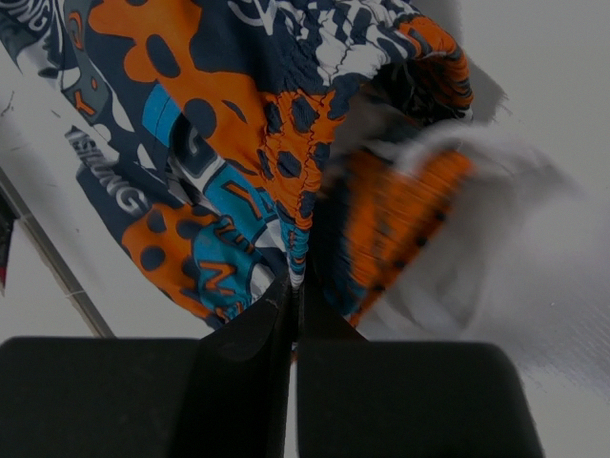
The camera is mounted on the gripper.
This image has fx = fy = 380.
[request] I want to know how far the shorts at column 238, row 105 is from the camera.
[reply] 12.5 cm
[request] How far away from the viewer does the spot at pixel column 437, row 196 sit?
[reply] 13.0 cm
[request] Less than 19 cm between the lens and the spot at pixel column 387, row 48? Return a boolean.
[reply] true
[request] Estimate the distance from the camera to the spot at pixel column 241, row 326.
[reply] 8.8 cm
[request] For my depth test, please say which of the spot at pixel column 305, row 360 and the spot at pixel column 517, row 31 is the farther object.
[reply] the spot at pixel column 517, row 31
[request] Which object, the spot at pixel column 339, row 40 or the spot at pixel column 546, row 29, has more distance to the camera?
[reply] the spot at pixel column 546, row 29
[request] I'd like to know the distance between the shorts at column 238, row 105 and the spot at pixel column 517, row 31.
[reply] 10.1 cm
